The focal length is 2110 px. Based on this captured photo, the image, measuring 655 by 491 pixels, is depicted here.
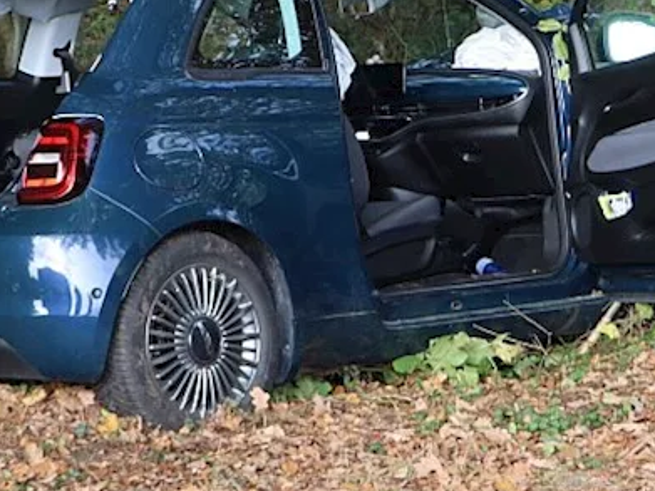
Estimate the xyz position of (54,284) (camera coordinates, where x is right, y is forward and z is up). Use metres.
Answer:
(-0.86, 6.66, -0.12)

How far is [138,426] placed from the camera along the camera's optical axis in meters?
6.82

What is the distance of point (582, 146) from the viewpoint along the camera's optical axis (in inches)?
308

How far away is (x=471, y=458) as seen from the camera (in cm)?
671

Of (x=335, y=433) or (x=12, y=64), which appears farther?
(x=12, y=64)

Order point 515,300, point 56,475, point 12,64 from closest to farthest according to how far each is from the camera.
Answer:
1. point 56,475
2. point 515,300
3. point 12,64

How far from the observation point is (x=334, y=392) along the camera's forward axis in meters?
7.74

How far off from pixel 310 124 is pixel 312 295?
60 centimetres

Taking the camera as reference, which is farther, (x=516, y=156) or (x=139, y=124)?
(x=516, y=156)

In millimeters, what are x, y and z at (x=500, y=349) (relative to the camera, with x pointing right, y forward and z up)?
(649, 7938, -390)

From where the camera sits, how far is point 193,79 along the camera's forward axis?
7028 millimetres

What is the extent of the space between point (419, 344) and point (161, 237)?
4.53ft

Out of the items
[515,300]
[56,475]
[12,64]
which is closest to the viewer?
[56,475]

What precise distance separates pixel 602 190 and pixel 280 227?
4.27 ft

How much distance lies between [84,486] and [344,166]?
5.54 feet

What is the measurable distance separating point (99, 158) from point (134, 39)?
47 centimetres

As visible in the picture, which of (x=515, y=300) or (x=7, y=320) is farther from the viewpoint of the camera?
(x=515, y=300)

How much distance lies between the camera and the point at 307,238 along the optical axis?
24.0ft

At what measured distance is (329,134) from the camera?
741 centimetres

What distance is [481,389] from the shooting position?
770cm

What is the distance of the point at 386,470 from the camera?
6.62 m

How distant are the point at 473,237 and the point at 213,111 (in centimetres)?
173

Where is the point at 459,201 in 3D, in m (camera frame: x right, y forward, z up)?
(0.53, 8.40, 0.17)
